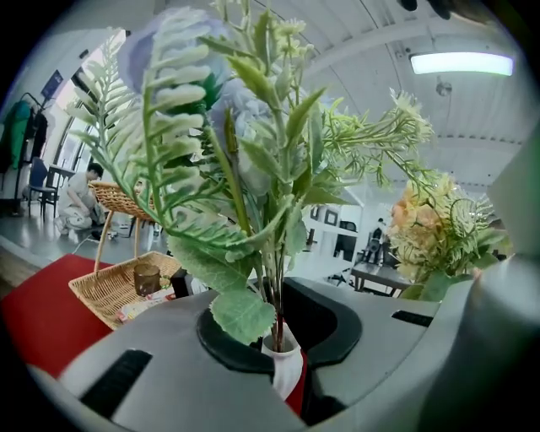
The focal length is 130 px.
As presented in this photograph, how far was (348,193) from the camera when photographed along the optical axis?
126.7cm
